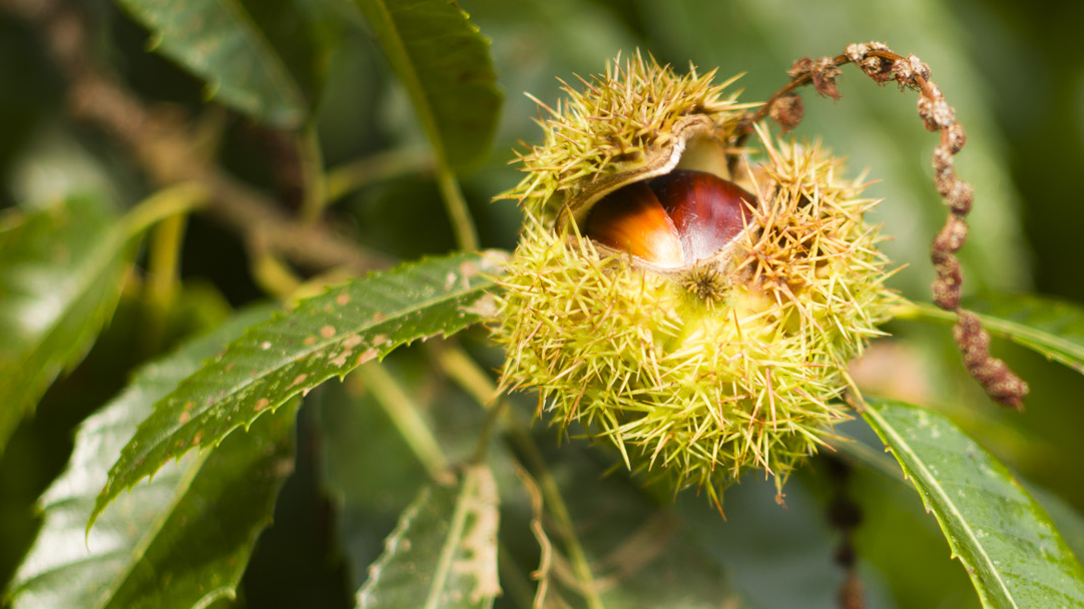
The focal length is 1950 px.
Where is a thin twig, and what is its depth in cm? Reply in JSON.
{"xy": [138, 115], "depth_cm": 36.4}
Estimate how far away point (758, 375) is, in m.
0.25
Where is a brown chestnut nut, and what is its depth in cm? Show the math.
Location: (671, 219)
Edges: (578, 227), (755, 207)
Size in pixels = sqrt((755 - 578)**2 + (227 - 207)**2) = 178 px
Actual size ~ 2.4 cm
Distance from the camera = focal length * actual size / size in pixels = 1950 * 2.4 / 178 = 26.3 cm
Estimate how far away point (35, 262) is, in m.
0.32
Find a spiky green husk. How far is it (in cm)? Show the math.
Location: (700, 321)
Edges: (506, 350), (886, 291)
Size in pixels = sqrt((886 - 506)**2 + (350 - 291)**2) = 385 px
Actual size ~ 5.0 cm
Distance from the camera = focal length * actual size / size in pixels = 1950 * 5.0 / 385 = 25.3 cm
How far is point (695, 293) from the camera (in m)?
0.26
